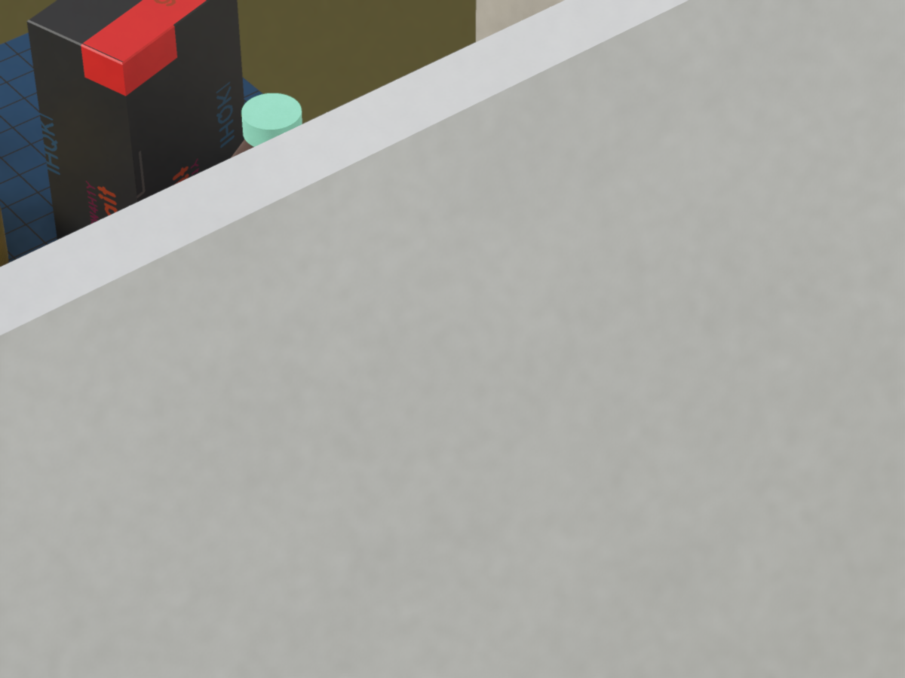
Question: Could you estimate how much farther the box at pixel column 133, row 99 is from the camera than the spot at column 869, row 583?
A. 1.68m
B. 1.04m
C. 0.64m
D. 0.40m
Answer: D.

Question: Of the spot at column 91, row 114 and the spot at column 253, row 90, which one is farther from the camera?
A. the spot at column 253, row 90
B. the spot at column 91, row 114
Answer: A.

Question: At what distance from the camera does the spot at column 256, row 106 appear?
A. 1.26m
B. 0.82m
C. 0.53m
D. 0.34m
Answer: A.

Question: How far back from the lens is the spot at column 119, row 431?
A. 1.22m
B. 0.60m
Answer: B.

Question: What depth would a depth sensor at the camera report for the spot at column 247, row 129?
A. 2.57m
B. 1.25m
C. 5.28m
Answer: B.

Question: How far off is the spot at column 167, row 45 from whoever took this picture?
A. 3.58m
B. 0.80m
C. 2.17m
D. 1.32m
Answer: D.

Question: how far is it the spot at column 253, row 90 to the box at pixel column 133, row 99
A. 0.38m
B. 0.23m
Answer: B.

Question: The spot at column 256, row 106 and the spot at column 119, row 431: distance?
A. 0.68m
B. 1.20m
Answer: A.

